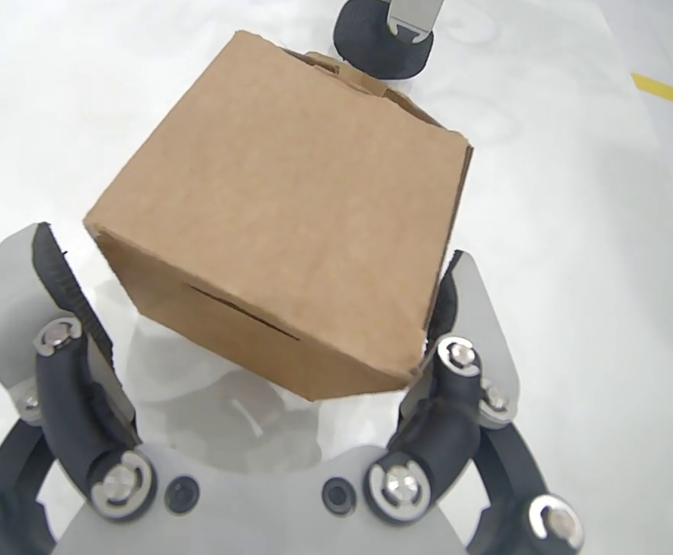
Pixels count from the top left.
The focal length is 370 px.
* **the carton at [278, 210] z distance from camera:** 8.8 centimetres.
* **farther of the spot at pixel [536, 197] and the spot at pixel [271, 325]:** The spot at pixel [536, 197].
* **dist the spot at pixel [308, 290] to the carton at [278, 210]:** 2.1 centimetres.
* **closer one (the spot at pixel [580, 63], the spot at pixel [392, 215]):** The spot at pixel [392, 215].
* **less depth (the spot at pixel [308, 290] vs the spot at pixel [362, 125]):** The spot at pixel [308, 290].
